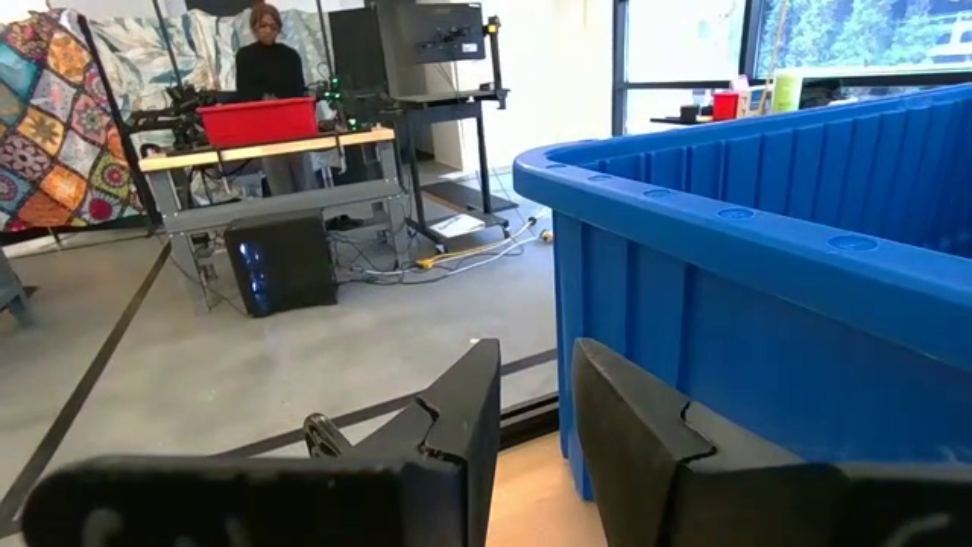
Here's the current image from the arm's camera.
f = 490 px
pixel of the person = <272, 44>
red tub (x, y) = <255, 117>
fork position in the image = not in the image
